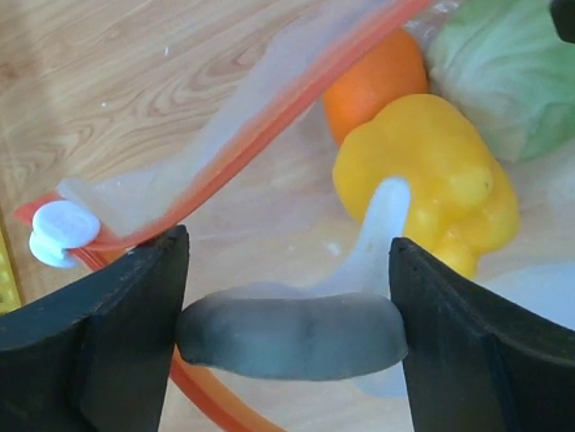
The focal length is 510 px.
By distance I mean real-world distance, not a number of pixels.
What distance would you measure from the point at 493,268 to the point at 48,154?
33.4cm

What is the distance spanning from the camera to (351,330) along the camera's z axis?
0.377 feet

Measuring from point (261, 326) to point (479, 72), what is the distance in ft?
0.597

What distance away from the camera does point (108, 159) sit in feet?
1.256

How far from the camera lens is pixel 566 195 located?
0.998 feet

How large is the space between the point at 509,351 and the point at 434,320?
0.113ft

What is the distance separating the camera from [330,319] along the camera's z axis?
11.6 cm

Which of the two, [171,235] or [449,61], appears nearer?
[171,235]

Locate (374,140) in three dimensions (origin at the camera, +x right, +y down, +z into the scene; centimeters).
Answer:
(4.4, -3.8, 25.4)

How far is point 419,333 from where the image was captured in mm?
118

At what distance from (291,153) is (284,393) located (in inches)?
6.32

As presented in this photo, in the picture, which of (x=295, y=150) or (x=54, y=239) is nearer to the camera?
(x=54, y=239)

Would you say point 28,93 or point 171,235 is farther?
point 28,93

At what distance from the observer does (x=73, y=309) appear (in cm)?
8.8

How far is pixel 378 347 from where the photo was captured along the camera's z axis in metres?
0.116

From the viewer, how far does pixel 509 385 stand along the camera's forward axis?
0.071m

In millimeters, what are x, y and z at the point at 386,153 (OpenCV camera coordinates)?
(49, -31, 249)

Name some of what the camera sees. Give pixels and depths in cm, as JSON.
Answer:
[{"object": "white slider", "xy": [61, 227], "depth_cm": 12.9}, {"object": "grey-capped toy mushroom", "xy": [288, 337], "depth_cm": 11.3}, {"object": "green cabbage", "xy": [518, 65], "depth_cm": 22.9}, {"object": "yellow pepper", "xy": [425, 171], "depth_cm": 23.9}]
